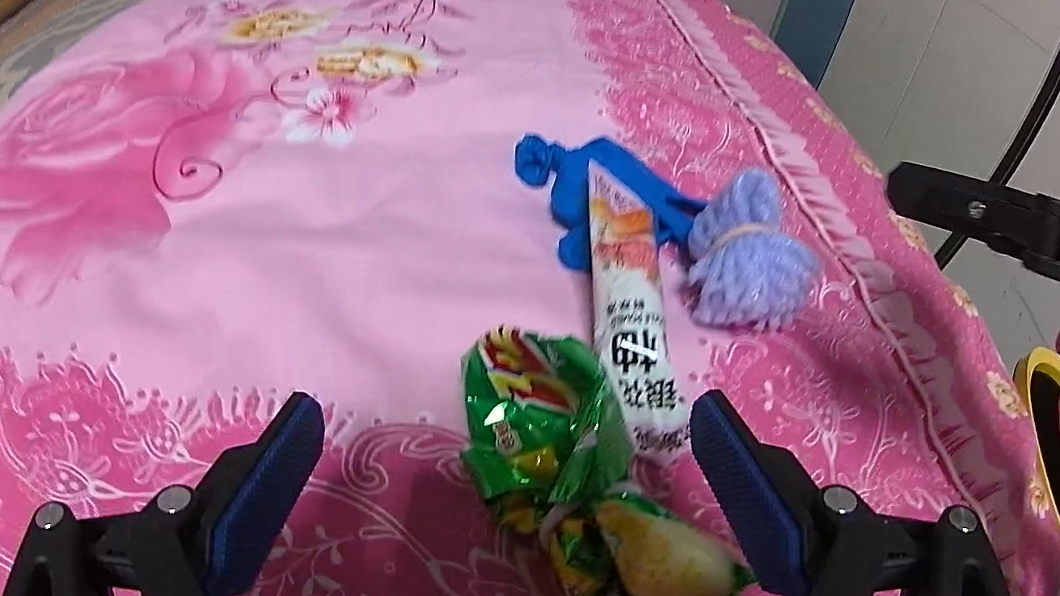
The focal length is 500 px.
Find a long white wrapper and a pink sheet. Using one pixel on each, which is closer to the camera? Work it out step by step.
Long white wrapper: pixel (630, 344), depth ≈ 16.3 cm
Pink sheet: pixel (262, 191), depth ≈ 25.2 cm
Comparison: 16.3 < 25.2
Closer to the camera: long white wrapper
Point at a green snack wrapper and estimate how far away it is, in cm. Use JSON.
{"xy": [549, 454], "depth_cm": 12.0}
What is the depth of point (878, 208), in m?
0.323
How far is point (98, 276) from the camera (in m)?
0.179
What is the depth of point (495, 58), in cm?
38.1
